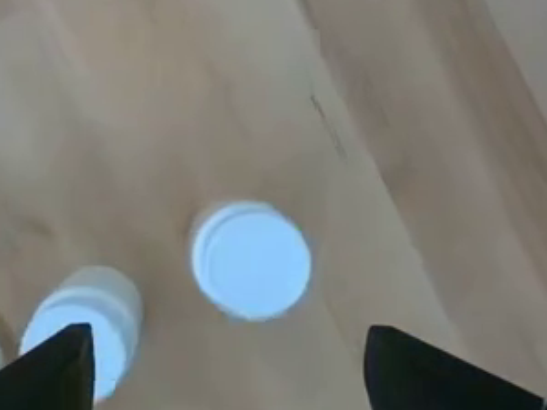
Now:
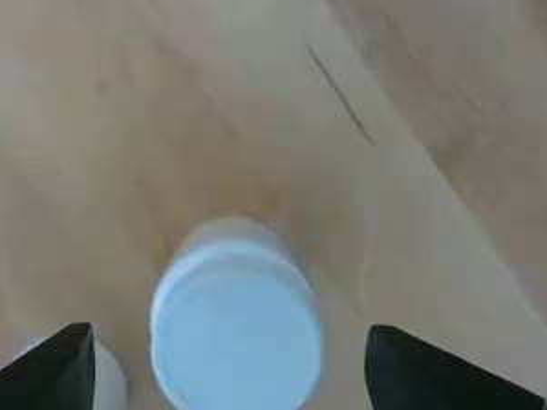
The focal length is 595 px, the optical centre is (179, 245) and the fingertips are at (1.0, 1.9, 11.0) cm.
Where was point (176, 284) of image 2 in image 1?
[211, 229]
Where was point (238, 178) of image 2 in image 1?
[248, 169]
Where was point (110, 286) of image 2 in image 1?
[141, 234]
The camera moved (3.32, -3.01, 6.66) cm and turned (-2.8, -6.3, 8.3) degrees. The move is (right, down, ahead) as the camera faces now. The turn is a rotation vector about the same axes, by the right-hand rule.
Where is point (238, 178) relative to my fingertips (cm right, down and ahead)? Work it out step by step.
In image 1: (248, 169)
Lens distortion: small
Corrected for the turn = (248, 169) rotated by (2.8, 6.3, -8.3) degrees = (302, 123)
Disparity in x = 302 - 238 = 64 px
Pixels from centre = 302 - 179 = 123 px
Depth = (focal length * move right - pixels from centre * move ahead) / disparity = (595 * 3.32 - 123 * 6.66) / 64 = (1975.4 - 819.18) / 64 = 1156.22 / 64 = 18.1 cm
Right of the camera = (x - centre x) * depth / focal length = (238 - 179) * 18.1 / 595 = 1.8 cm
Down from the camera = (y - centre y) * depth / focal length = (178 - 245) * 18.1 / 595 = -2.0 cm
Offset = (right, down, depth) - fingertips = (1.8, -2.0, 18.1) - (1.0, 1.9, 11.0) = (0.8, -3.9, 7.1) cm
Is that point where the fingertips would close? no
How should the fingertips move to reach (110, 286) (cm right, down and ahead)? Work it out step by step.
In image 1: (141, 234)
Lens distortion: small
Corrected for the turn = (141, 234) rotated by (2.8, 6.3, -8.3) degrees = (203, 206)
Disparity in x = 203 - 110 = 93 px
Pixels from centre = 203 - 179 = 24 px
Depth = (focal length * move right - pixels from centre * move ahead) / disparity = (595 * 3.32 - 24 * 6.66) / 93 = (1975.4 - 159.84) / 93 = 1815.56 / 93 = 19.5 cm
Right of the camera = (x - centre x) * depth / focal length = (110 - 179) * 19.5 / 595 = -2.3 cm
Down from the camera = (y - centre y) * depth / focal length = (286 - 245) * 19.5 / 595 = 1.3 cm
Offset = (right, down, depth) - fingertips = (-2.3, 1.3, 19.5) - (1.0, 1.9, 11.0) = (-3.3, -0.6, 8.5) cm
Is that point where the fingertips would close? no
